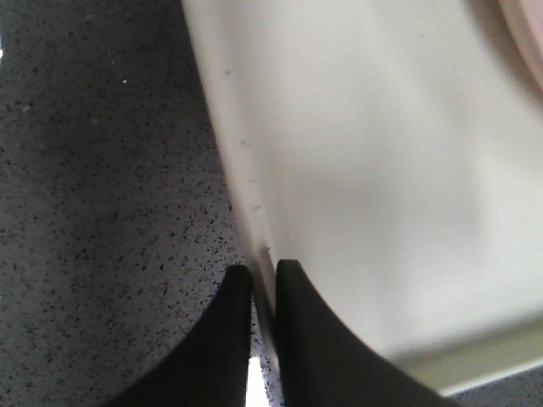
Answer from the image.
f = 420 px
<question>How far does the camera sit from the spot at x=74, y=349? No need to be exact. Tell me briefly.</question>
<answer>Maybe 22 centimeters.</answer>
<question>Quick one: the spot at x=210, y=43 or the spot at x=67, y=34, which is farther out from the camera? Tell me briefly.</question>
<answer>That would be the spot at x=67, y=34.</answer>
<question>From where this photo was taken, how far away is the spot at x=108, y=167? No need to be exact. Tell me briefly.</question>
<answer>It's 22 centimeters away.</answer>
<question>What's the camera depth reading for the spot at x=163, y=230? No need to be exact. Tell me briefly.</question>
<answer>The spot at x=163, y=230 sits about 22 centimeters away.</answer>
